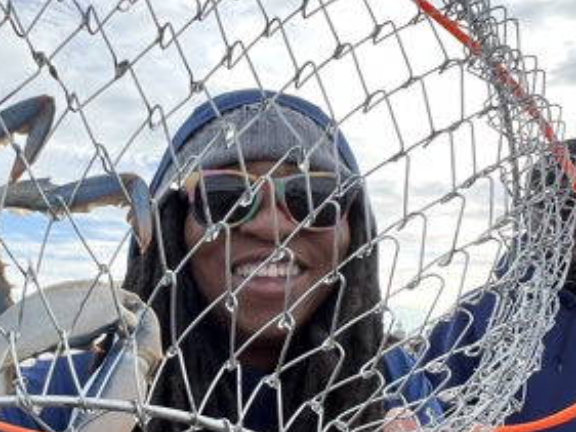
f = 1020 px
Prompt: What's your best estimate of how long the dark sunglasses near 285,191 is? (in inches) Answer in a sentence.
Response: That's around 5.5 inches.

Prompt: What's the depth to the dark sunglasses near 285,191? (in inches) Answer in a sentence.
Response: The depth is 31.6 inches.

